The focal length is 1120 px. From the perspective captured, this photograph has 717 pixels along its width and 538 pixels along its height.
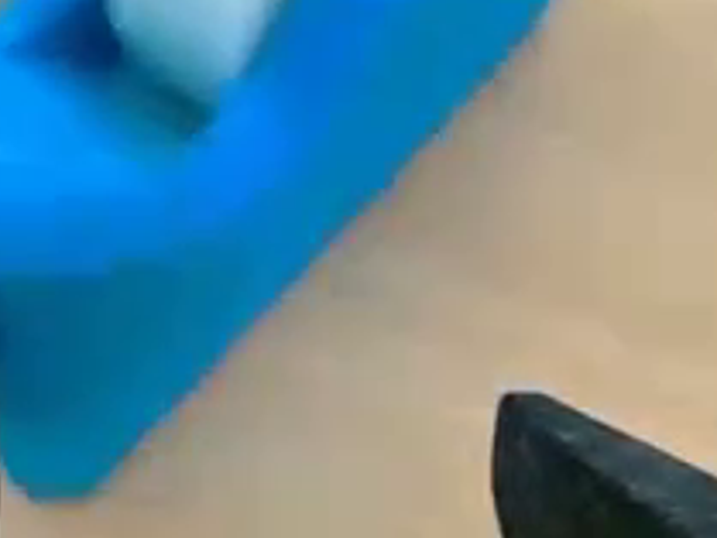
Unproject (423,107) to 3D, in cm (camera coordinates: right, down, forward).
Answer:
(0.8, -2.2, 15.7)

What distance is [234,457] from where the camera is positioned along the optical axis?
14.2cm

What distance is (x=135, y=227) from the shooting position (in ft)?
0.373

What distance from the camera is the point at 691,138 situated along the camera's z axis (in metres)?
0.168

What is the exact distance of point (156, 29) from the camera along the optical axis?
13.1cm

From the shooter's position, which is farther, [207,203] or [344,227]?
[344,227]

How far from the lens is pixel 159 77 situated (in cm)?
13.4

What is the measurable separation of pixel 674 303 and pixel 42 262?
8.8 cm

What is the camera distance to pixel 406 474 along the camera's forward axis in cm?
14.2

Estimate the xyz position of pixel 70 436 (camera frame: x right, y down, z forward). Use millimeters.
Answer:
(-34, 20, 130)

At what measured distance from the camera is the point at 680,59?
17.4 cm

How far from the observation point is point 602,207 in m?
0.162

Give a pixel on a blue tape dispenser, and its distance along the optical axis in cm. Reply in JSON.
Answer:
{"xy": [200, 49], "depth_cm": 12.9}

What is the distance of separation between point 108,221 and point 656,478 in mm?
56

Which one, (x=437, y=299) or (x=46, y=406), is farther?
(x=437, y=299)

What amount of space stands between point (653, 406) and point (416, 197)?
0.042m

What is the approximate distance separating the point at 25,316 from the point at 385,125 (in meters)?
0.058
